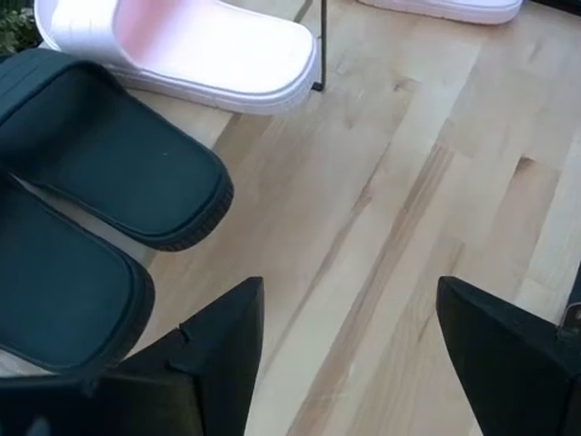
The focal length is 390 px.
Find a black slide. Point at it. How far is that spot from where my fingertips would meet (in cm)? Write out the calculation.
Where the fingertips would meet: pixel (351, 290), depth ≈ 11.0 cm
Black slide: pixel (151, 199), depth ≈ 21.0 cm
Ahead = object depth - fingertip depth = 21.0 - 11.0 = 10.0 cm
Right of the fingertips ≈ -9.8 cm
Down from the fingertips ≈ -3.1 cm
Straight-line distance = sqrt(ahead^2 + right^2 + down^2) = sqrt(10.0^2 + (-9.8)^2 + (-3.1)^2) = 14.3 cm
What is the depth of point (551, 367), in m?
0.062
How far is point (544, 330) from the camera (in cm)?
7.3
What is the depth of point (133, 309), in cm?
21.0
